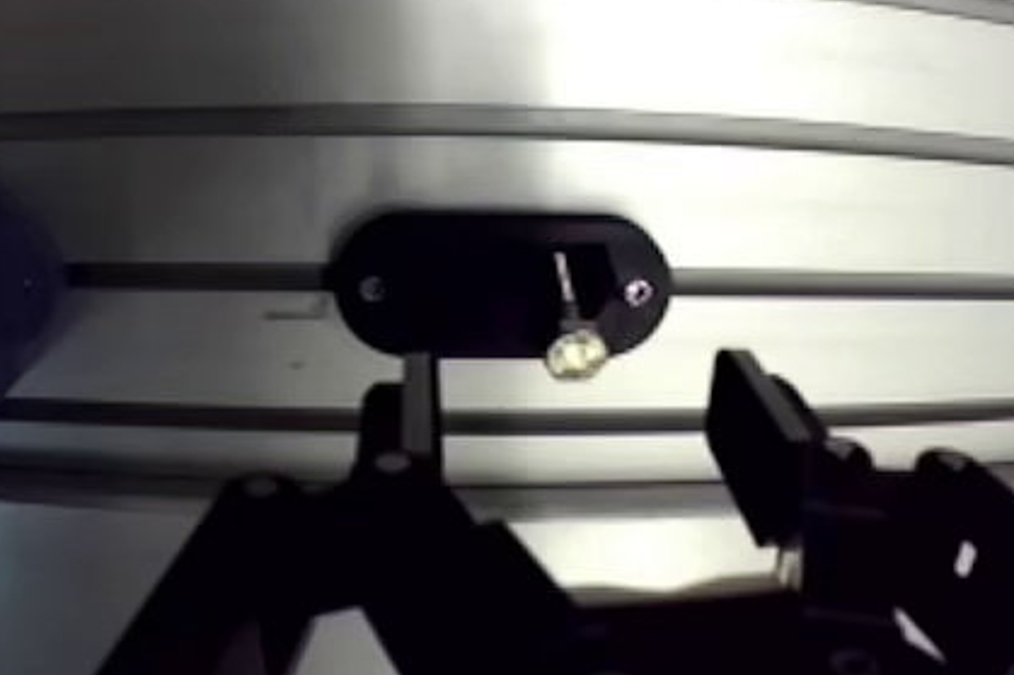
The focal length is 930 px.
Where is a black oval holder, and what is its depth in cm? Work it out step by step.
Location: (461, 284)
Endpoints: (327, 284), (671, 284)
Size in pixels = 671 - 327 = 344 px
Actual size ≈ 10.5 cm
Depth = focal length · actual size / size in pixels = 930 · 10.5 / 344 = 28.4 cm
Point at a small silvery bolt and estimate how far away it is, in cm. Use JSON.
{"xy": [574, 356], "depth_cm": 24.6}
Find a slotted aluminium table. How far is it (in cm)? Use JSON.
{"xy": [361, 44], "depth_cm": 26.8}
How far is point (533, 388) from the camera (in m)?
0.30
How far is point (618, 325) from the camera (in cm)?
28.2
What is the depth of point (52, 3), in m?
0.26
